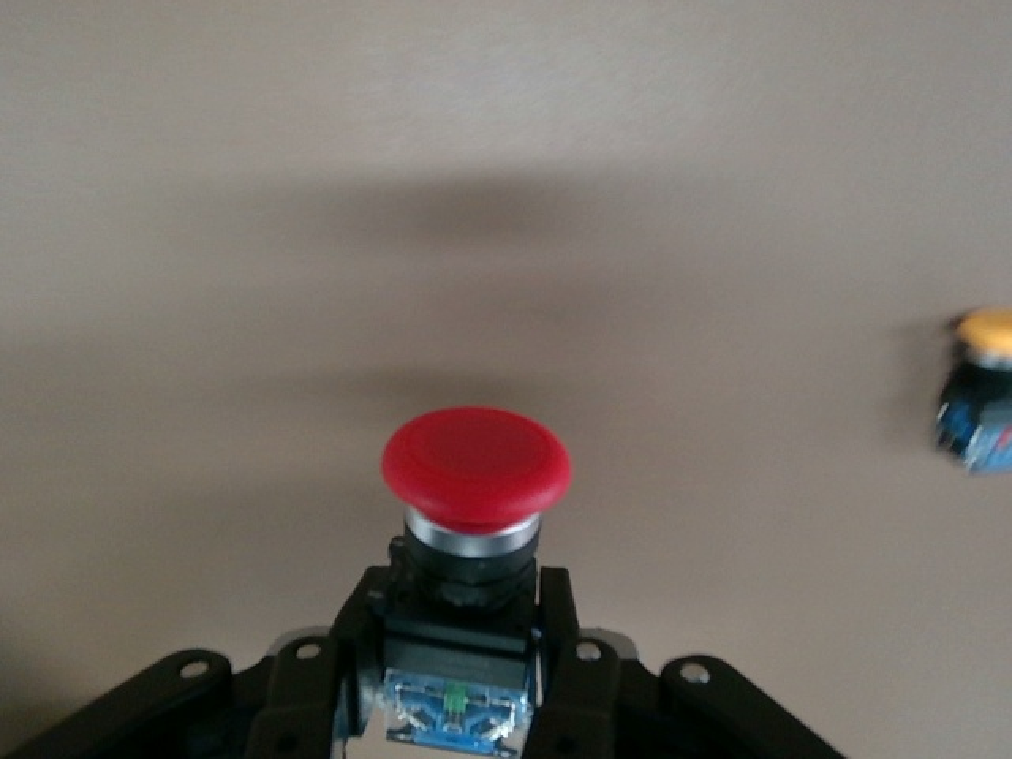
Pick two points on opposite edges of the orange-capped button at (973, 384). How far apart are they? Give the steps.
True span ≈ 8.5 cm
Endpoints: (973, 310), (973, 472)
Span in the image = 472 − 310 = 162 px
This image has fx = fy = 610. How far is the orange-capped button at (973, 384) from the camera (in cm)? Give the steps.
Depth = focal length × true span ÷ span in the image = 610 × 8.5 ÷ 162 = 32.0 cm
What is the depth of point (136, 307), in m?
0.311
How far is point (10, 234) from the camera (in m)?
0.297
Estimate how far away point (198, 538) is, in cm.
36.2
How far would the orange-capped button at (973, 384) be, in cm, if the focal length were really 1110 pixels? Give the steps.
Depth = focal length × true span ÷ span in the image = 1110 × 8.5 ÷ 162 = 58.2 cm
